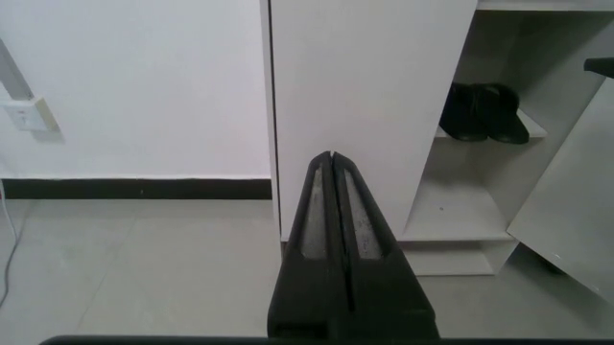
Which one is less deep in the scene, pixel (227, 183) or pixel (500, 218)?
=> Pixel (500, 218)
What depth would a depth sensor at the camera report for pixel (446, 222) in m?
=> 0.573 m
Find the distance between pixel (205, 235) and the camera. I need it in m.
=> 0.663 m
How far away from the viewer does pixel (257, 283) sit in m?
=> 0.593 m
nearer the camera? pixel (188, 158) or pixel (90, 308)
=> Pixel (90, 308)
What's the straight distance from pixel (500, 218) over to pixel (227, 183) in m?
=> 0.559 m
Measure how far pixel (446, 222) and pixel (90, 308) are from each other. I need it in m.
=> 0.662 m
